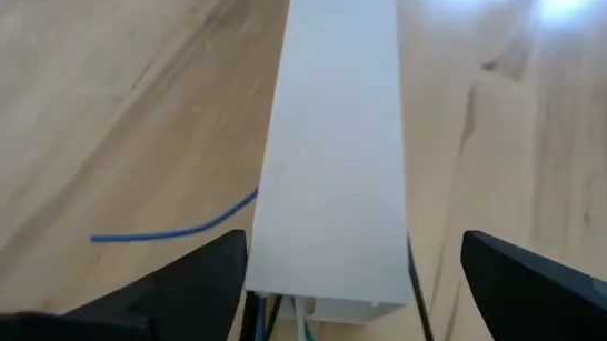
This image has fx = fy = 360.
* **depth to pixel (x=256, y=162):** 192 millimeters
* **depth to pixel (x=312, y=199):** 120 millimeters
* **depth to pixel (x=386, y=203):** 120 millimeters
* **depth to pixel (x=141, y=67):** 209 millimeters
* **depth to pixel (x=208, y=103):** 204 millimeters
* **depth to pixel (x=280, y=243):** 112 millimeters
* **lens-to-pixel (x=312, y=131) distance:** 132 millimeters
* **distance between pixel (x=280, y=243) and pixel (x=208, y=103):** 120 millimeters
